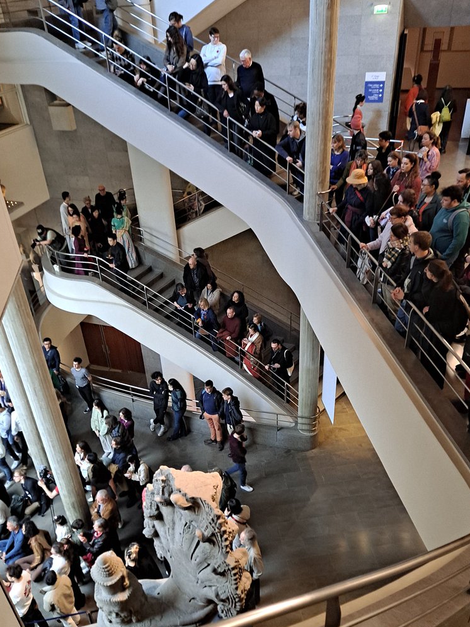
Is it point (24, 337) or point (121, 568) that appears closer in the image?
point (121, 568)

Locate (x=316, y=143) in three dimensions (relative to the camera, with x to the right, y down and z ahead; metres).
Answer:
(1.06, -2.21, 6.88)

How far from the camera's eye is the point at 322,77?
663cm

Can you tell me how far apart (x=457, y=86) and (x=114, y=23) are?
1019cm

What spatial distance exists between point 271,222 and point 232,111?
5.45ft

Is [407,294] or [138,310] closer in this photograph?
[407,294]

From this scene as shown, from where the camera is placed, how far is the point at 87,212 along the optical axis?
30.6ft

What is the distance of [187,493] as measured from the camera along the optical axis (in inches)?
135

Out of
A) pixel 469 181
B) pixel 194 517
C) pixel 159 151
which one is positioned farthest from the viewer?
pixel 159 151

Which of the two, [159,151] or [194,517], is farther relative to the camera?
[159,151]

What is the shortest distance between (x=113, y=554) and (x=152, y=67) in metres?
7.67

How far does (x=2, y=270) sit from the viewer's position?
3186mm

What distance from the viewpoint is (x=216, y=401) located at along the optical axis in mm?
8256

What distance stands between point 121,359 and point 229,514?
8502 mm

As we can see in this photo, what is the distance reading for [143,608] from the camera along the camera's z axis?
3.62m

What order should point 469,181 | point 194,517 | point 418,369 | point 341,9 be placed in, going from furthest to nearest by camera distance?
point 341,9 > point 469,181 > point 418,369 > point 194,517

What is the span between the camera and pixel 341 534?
23.5 ft

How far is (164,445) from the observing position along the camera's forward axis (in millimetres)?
9072

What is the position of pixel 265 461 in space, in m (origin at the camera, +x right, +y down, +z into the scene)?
(0.52, 2.52, 8.68)

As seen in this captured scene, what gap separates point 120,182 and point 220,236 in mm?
2781

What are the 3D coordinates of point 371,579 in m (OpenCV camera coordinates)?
(0.44, 0.86, 1.63)

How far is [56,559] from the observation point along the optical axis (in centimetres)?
557

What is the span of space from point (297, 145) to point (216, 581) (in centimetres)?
600
